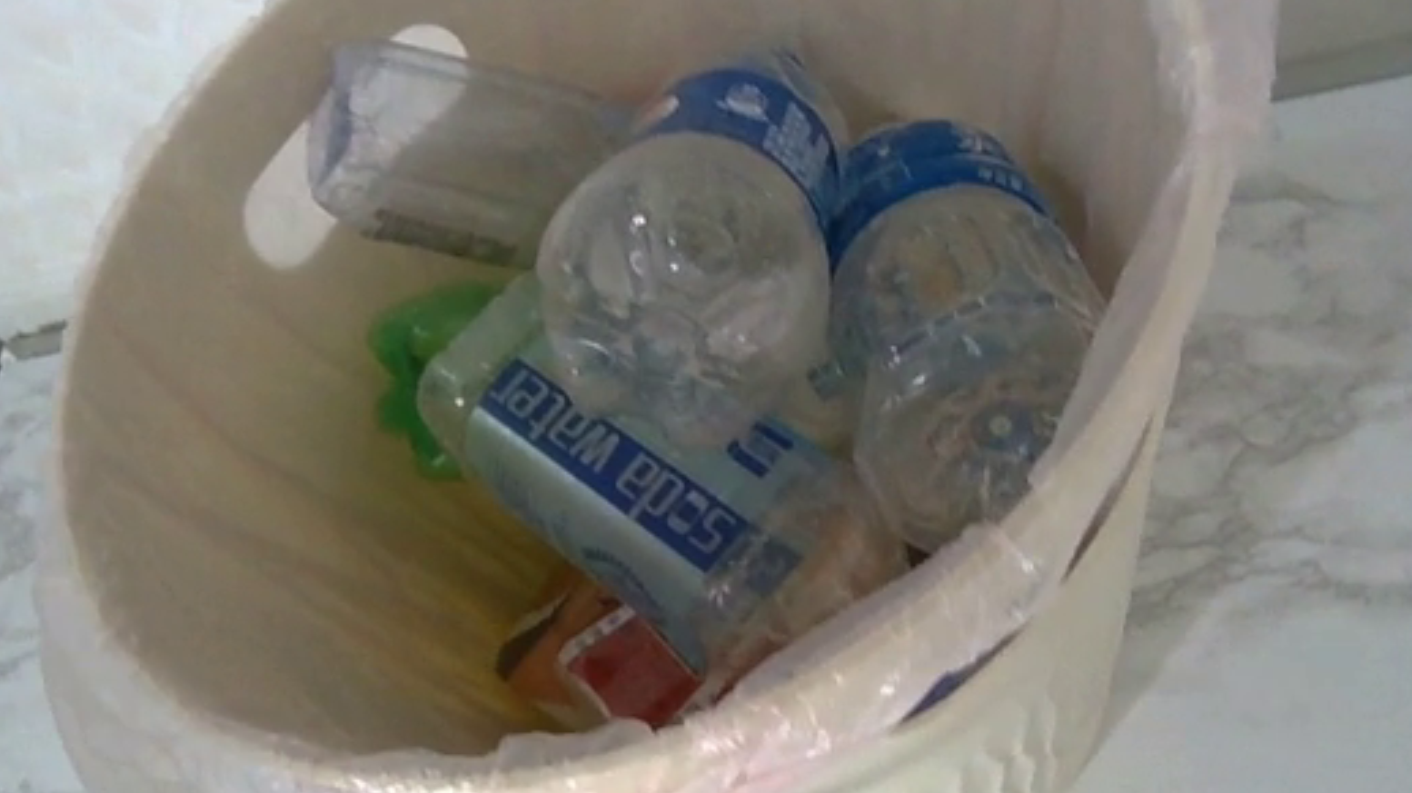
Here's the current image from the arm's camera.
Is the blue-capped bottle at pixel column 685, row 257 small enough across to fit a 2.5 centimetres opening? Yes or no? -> No.
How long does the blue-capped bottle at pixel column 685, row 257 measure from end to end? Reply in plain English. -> I'd put the blue-capped bottle at pixel column 685, row 257 at 9.0 centimetres.
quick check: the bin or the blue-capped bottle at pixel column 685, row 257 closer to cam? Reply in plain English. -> The nearer one is the blue-capped bottle.
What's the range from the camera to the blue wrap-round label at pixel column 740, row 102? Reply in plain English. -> Approximately 25.2 centimetres.
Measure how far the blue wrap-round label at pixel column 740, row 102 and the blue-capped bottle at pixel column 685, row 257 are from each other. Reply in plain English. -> Somewhere around 5.6 centimetres.
